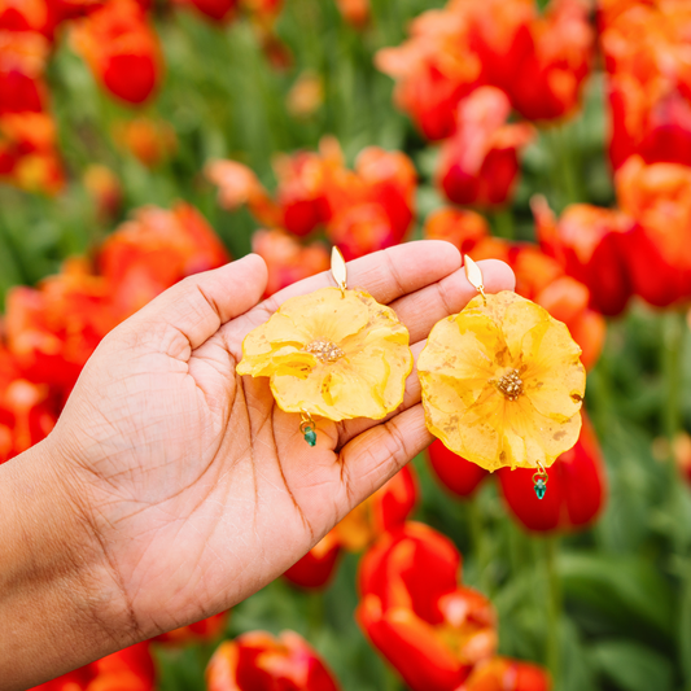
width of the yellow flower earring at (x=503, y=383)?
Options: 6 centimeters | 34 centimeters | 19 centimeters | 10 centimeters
6 centimeters
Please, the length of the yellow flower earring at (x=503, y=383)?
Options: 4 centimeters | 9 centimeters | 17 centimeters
9 centimeters
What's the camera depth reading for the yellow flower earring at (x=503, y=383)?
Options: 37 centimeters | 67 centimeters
37 centimeters
